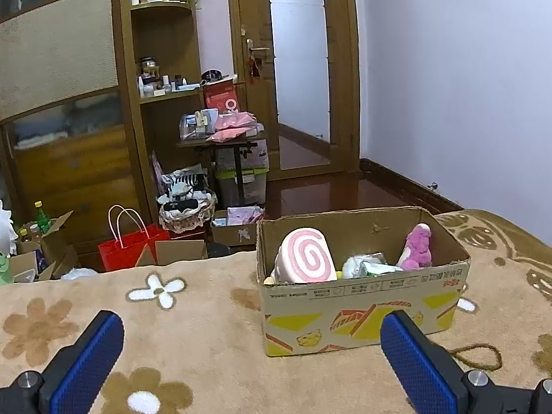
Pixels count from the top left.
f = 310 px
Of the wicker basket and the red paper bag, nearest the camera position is the red paper bag.
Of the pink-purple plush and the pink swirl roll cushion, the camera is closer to the pink swirl roll cushion.
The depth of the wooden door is 1850 mm.
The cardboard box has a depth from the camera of 302 mm.
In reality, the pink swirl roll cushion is 59 mm wide.
